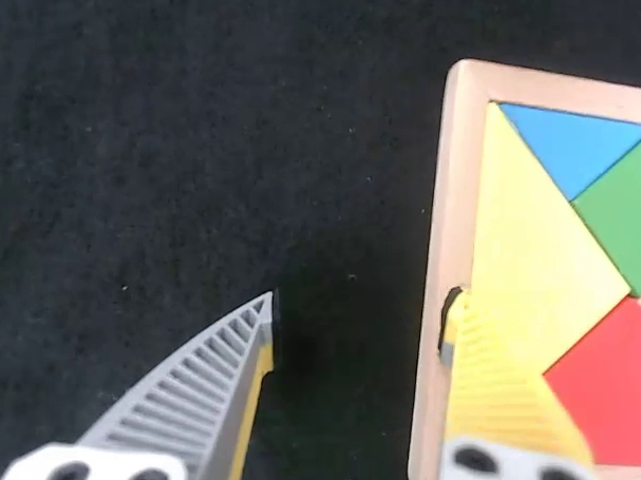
pixel (489,123) camera depth:
13.9 centimetres
direct distance pixel (489,123)–pixel (583,471):
9.5 centimetres
pixel (173,477) depth value:
6.9 centimetres
farther from viewpoint pixel (583,471) vs pixel (473,249):
pixel (473,249)
depth at pixel (435,195):
13.9 centimetres
